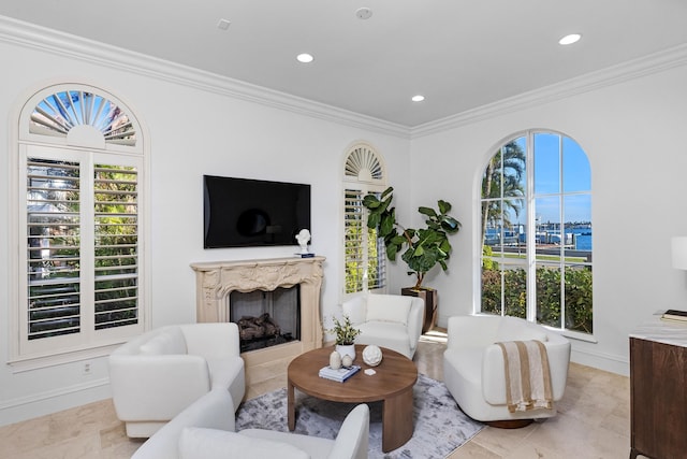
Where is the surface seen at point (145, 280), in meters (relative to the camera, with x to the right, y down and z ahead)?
(-1.93, 0.49, 3.48)

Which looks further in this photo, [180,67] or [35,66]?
[180,67]

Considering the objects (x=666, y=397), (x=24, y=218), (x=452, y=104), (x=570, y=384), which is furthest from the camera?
(x=452, y=104)

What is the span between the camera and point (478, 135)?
5.13m

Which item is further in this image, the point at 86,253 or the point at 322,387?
the point at 86,253

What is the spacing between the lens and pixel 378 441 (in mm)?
2576

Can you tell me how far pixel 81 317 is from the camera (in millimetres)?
3172

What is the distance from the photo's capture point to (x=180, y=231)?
12.3 feet

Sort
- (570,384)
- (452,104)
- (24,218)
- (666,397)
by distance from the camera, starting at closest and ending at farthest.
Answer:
(666,397) < (24,218) < (570,384) < (452,104)

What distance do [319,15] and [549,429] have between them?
3670mm

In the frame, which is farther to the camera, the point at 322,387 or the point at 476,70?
the point at 476,70

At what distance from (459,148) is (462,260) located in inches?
66.0

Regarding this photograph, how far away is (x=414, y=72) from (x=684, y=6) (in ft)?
7.06

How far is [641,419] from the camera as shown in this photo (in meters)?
2.24

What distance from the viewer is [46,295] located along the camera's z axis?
303cm

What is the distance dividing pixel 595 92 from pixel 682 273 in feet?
6.78

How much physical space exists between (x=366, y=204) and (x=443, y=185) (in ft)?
4.38

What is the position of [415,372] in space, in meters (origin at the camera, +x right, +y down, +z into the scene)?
(0.57, 1.13, 2.82)

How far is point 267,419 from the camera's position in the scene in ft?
9.46

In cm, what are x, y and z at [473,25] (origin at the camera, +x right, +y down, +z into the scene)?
(108, -169, 296)

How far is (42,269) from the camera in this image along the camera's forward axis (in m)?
3.02

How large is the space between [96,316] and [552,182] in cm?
523

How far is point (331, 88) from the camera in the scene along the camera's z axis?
4297 millimetres
